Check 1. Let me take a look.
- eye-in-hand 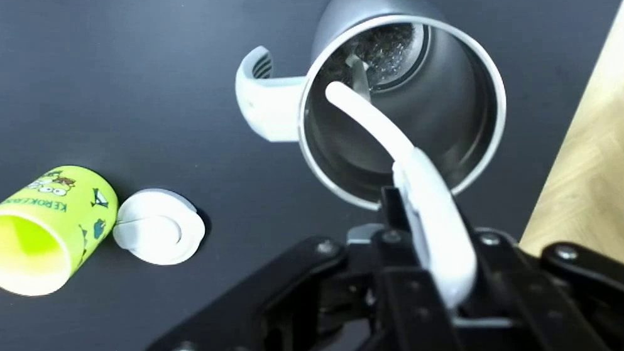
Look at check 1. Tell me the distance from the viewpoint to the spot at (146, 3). 39.9 centimeters.
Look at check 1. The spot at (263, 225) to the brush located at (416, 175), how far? 34.6 centimeters.
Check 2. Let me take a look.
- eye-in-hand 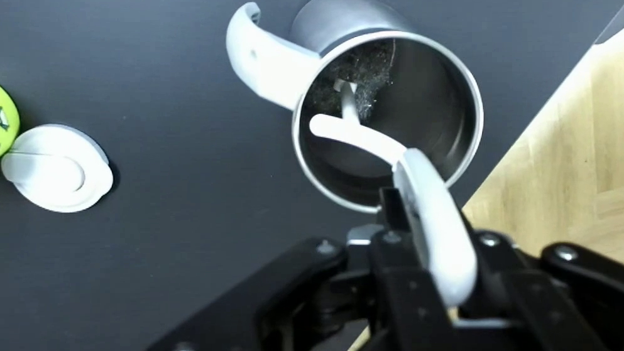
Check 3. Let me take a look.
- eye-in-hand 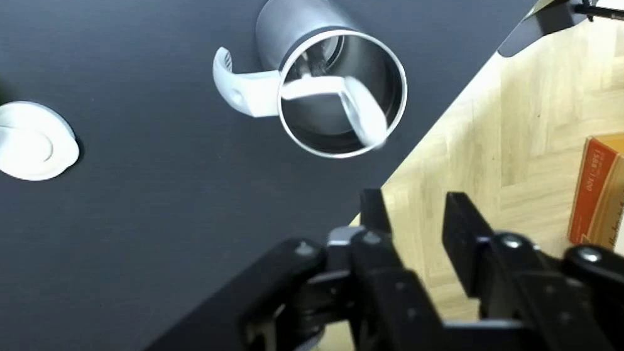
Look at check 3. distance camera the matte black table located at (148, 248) 58.8 centimeters.
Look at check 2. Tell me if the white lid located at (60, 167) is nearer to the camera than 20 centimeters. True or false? False.
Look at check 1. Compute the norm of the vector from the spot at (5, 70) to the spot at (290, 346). 44.7 centimeters.
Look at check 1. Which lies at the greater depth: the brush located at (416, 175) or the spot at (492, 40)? The spot at (492, 40).
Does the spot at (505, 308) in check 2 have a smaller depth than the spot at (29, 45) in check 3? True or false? True.
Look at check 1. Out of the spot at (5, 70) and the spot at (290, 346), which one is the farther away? The spot at (5, 70).
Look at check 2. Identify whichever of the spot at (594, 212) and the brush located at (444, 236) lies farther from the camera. The spot at (594, 212).
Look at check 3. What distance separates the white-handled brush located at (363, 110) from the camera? 29.7 centimeters.
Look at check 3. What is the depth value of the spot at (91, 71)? 48.5 centimeters.
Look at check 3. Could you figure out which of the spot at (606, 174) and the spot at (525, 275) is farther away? The spot at (606, 174).
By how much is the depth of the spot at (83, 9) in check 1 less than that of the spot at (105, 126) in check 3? 10.6 centimeters.
